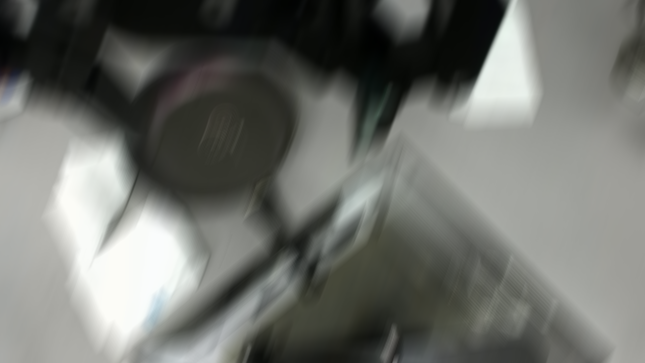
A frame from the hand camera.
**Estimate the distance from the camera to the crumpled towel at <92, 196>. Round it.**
62 centimetres

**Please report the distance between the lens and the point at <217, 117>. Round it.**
70 centimetres

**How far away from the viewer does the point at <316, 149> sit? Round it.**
69 centimetres

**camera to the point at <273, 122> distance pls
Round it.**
70 centimetres

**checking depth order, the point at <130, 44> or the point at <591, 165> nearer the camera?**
the point at <130, 44>

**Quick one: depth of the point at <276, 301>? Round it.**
140 centimetres

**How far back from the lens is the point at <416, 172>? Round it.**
67 centimetres

